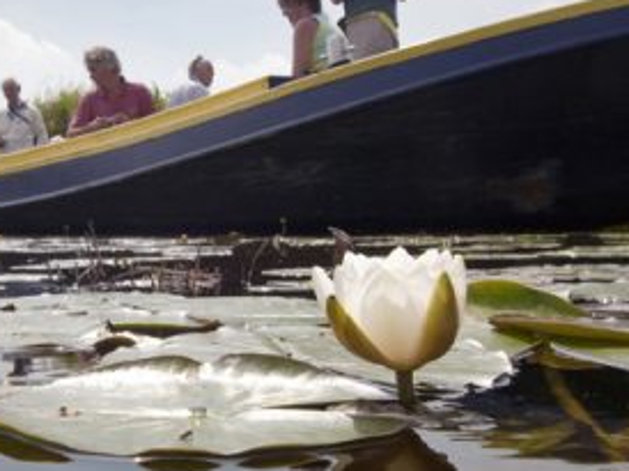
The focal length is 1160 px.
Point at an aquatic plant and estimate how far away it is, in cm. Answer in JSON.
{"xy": [395, 309], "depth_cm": 65.4}
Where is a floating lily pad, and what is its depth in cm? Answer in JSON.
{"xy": [191, 407], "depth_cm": 68.5}
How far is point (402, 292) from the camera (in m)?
0.652
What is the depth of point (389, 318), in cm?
65.8
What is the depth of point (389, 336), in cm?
66.5
